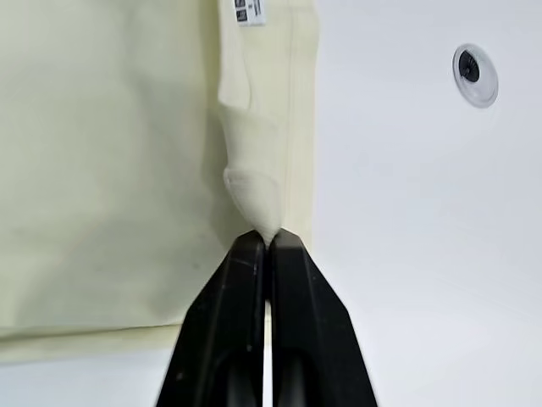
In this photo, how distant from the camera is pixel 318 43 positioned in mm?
175

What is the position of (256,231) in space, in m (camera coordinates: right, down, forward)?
(-0.004, 0.004, 0.082)

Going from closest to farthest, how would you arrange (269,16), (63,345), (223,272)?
(223,272)
(63,345)
(269,16)

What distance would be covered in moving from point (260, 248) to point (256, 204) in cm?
1.6

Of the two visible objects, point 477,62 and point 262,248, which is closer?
point 262,248

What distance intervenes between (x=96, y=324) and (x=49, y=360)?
0.025m

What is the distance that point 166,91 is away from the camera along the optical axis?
0.137 meters

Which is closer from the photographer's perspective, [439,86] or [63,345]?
[63,345]

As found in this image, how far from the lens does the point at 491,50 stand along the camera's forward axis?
0.254 m

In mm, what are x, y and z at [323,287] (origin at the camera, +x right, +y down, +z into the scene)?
(14, 18, 66)

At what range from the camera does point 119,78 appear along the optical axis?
5.27 inches

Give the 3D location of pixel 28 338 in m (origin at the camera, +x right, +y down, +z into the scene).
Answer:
(-0.105, 0.052, 0.110)

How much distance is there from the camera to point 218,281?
66 millimetres

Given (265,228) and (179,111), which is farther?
(179,111)

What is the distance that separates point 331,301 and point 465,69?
28.8 cm

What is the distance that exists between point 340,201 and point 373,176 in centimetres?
3.7

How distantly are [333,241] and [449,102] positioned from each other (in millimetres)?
172

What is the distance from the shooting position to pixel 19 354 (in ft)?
0.354

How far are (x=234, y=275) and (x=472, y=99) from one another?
28.5cm

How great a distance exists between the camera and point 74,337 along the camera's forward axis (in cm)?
11.3

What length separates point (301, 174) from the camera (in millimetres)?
162

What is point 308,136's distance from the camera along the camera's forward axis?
167 millimetres

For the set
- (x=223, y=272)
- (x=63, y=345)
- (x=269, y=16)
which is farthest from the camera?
(x=269, y=16)
